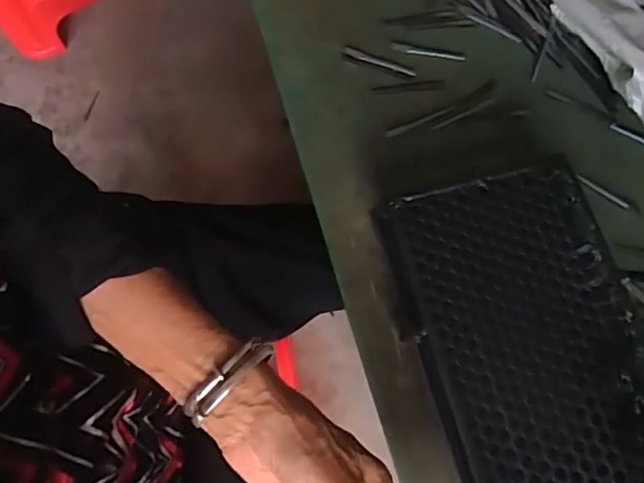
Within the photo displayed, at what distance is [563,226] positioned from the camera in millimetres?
396

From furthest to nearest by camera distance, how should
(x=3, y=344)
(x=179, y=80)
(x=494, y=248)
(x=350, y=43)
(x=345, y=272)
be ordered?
(x=179, y=80)
(x=350, y=43)
(x=345, y=272)
(x=494, y=248)
(x=3, y=344)

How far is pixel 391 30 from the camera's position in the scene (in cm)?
50.5

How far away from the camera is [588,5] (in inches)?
17.33

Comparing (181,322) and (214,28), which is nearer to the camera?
(181,322)

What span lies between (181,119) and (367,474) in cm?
93.4

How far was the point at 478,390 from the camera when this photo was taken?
36.8cm

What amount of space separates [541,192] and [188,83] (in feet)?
2.860

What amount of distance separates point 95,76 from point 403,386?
3.315 ft

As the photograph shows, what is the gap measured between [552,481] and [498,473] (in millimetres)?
35

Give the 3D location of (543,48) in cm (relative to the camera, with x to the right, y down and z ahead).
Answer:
(20.2, -17.7, 49.5)

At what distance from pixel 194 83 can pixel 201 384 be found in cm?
90.7

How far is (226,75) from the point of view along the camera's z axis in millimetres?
1070

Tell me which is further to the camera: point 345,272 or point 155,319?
point 345,272

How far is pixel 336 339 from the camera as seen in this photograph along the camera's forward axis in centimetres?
101.2

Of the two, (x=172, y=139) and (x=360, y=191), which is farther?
(x=172, y=139)

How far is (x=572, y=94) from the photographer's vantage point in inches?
19.13

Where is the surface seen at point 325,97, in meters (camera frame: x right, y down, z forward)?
(0.003, -0.130, 0.485)

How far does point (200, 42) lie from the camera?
1.141 metres

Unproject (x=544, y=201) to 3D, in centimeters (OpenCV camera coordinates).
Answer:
(16.1, -3.0, 39.8)

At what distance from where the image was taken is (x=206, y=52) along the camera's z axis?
44.05 inches

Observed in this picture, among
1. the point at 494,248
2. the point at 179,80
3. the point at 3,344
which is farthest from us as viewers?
the point at 179,80

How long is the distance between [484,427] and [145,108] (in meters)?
0.974
